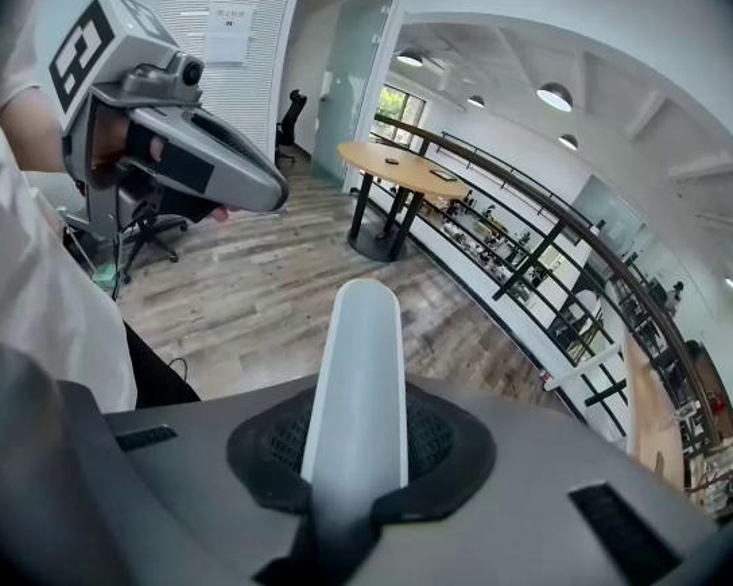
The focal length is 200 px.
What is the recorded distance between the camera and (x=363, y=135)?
1.860m

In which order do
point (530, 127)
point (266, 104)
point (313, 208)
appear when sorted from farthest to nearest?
point (530, 127), point (313, 208), point (266, 104)

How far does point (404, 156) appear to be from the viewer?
1.398 meters

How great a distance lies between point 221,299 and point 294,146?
3.604m

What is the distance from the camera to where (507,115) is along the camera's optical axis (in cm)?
401.6

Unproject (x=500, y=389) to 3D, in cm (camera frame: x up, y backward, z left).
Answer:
(-66.6, -117.0, -88.5)

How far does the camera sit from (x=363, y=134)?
1.847m

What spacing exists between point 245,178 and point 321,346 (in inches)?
42.83

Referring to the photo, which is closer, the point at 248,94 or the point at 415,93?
the point at 248,94

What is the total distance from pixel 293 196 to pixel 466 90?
6.418 m

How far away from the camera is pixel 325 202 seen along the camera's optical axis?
209.4 centimetres

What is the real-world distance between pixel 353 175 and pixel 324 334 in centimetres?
200.0

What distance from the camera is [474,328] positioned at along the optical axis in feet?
4.799

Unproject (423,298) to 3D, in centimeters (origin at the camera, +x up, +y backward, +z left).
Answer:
(-4.5, -153.1, -43.7)

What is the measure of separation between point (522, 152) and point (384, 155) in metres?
6.386

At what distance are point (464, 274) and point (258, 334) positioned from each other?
1.662 metres

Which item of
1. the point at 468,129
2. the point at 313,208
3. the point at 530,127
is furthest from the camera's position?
the point at 468,129

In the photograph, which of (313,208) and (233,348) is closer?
(233,348)

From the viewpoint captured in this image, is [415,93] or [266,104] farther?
[415,93]

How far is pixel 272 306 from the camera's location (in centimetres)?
117.9

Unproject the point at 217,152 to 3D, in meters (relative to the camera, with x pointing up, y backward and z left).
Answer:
(0.079, -0.086, 0.087)

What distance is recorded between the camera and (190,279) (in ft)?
3.633

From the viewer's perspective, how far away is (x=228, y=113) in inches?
41.19
